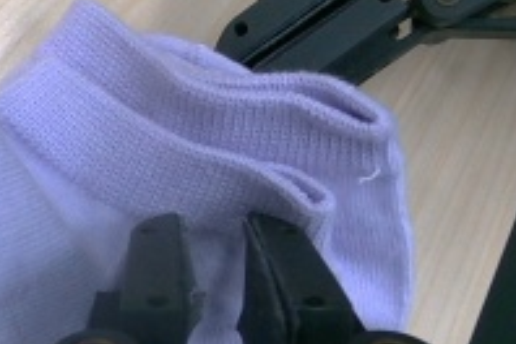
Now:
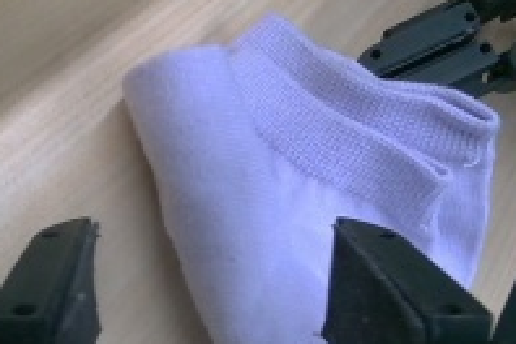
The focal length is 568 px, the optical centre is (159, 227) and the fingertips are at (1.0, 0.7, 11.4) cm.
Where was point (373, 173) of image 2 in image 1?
[234, 205]
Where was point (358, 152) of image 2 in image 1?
[206, 183]
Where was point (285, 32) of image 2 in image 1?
[99, 24]
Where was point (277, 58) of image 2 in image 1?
[88, 65]
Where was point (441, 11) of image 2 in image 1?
out of view
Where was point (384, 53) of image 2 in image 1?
[251, 25]
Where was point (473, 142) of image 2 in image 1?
[365, 148]
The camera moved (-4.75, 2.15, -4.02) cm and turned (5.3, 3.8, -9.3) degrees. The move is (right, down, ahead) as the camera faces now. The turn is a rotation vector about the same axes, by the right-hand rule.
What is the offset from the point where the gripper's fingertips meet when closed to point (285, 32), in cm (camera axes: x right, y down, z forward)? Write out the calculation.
In image 1: (99, 24)
Lens distortion: small
Without the rotation = (99, 24) rotated by (-5.3, -3.8, 9.3) degrees = (92, 70)
Shift in x = 92 - 285 = -193 px
Pixels from centre = 92 - 159 = -67 px
Depth = (focal length * move right - pixels from centre * move ahead) / shift = (568 * (-4.75) - (-67) * (-4.02)) / (-193) = (-2698 - 269.34) / (-193) = -2967.34 / (-193) = 15.4 cm
Right of the camera = (x - centre x) * depth / focal length = (285 - 159) * 15.4 / 568 = 3.4 cm
Down from the camera = (y - centre y) * depth / focal length = (32 - 227) * 15.4 / 568 = -5.3 cm
Offset = (right, down, depth) - fingertips = (3.4, -5.3, 15.4) - (1.0, 0.7, 11.4) = (2.4, -6.0, 4.0) cm
Between the fingers? no
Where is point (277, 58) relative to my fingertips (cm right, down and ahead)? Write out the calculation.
In image 1: (88, 65)
Lens distortion: small
Without the rotation = (88, 65) rotated by (-5.3, -3.8, 9.3) degrees = (74, 107)
Shift in x = 74 - 277 = -203 px
Pixels from centre = 74 - 159 = -85 px
Depth = (focal length * move right - pixels from centre * move ahead) / shift = (568 * (-4.75) - (-85) * (-4.02)) / (-203) = (-2698 - 341.7) / (-203) = -3039.7 / (-203) = 15.0 cm
Right of the camera = (x - centre x) * depth / focal length = (277 - 159) * 15.0 / 568 = 3.1 cm
Down from the camera = (y - centre y) * depth / focal length = (58 - 227) * 15.0 / 568 = -4.5 cm
Offset = (right, down, depth) - fingertips = (3.1, -4.5, 15.0) - (1.0, 0.7, 11.4) = (2.1, -5.2, 3.6) cm
Between the fingers? no
